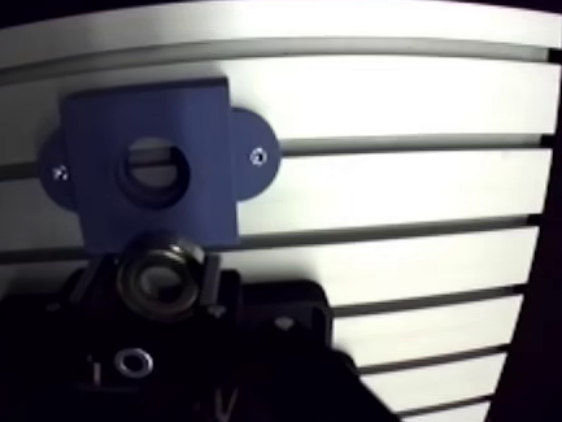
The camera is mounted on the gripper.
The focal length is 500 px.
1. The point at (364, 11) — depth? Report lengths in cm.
22.1cm
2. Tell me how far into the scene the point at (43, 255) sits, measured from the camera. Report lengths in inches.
10.1in
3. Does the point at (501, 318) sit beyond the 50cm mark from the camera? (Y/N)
N
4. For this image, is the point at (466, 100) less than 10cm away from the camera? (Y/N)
N
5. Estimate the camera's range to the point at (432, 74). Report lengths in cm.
23.7cm
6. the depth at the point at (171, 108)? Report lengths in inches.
8.1in
